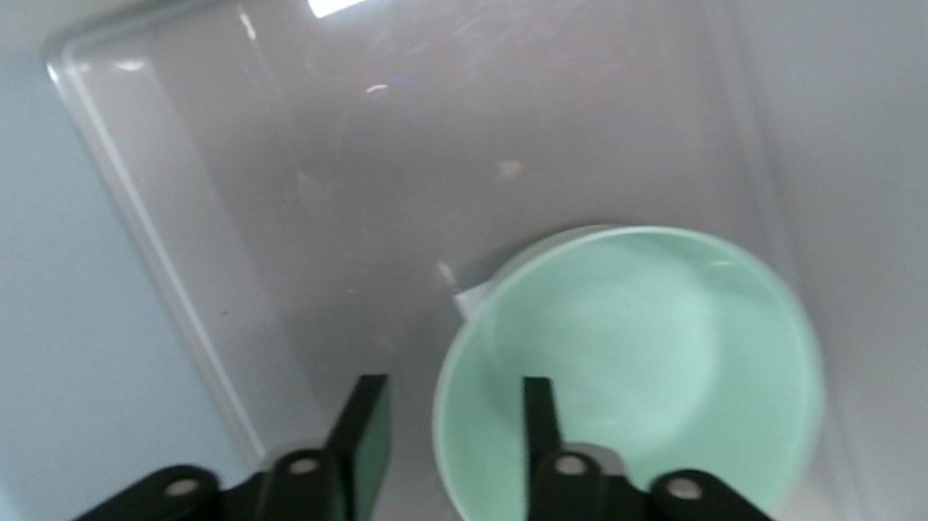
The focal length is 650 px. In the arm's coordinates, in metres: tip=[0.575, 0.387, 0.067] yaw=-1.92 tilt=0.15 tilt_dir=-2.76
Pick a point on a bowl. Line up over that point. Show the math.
Bowl: at (659, 362)
Where the gripper would land: (447, 298)
Error right in the picture: about 0.081 m
Error up in the picture: about -0.031 m
Picture right, in the arm's axes = (cos(yaw), sin(yaw)) = (cos(-1.92), sin(-1.92)) = (-0.342, -0.940)
Picture up, in the arm's axes = (-sin(yaw), cos(yaw)) = (0.940, -0.342)
Move = error right * picture right + error up * picture up = 0.081 * (-0.342, -0.940) + (-0.031) * (0.940, -0.342) = (-0.057, -0.066) m
Goal = tip + move = (0.575, 0.387) + (-0.057, -0.066) = (0.518, 0.321) m
Length of the move = sqrt((-0.057)^2 + (-0.066)^2) = 0.087 m
Lined up to begin with (within 0.02 m)? 0.087 >= 0.02, so no
